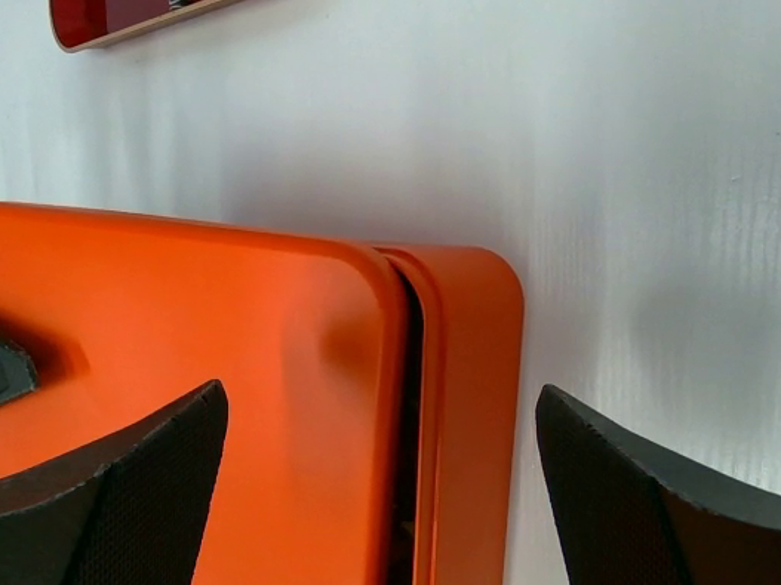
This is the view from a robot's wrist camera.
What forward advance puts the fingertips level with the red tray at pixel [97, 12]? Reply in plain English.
The forward distance from the fingertips along the gripper's axis to the red tray is 31.6 centimetres.
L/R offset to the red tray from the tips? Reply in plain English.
Measured left/right from the fingertips, the red tray sits 19.0 centimetres to the left.
